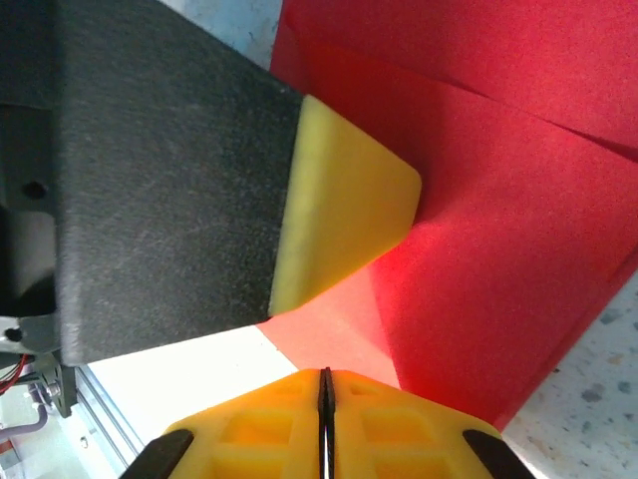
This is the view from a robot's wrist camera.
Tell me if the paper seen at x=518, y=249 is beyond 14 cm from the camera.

nope

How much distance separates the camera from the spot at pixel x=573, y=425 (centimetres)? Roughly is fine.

8 cm, roughly.

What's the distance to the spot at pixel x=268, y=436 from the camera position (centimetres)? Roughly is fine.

That's 7 cm.

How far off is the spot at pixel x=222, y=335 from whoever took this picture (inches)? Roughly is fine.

It's 6 in away.

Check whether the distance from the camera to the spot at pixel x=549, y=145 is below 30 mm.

nope

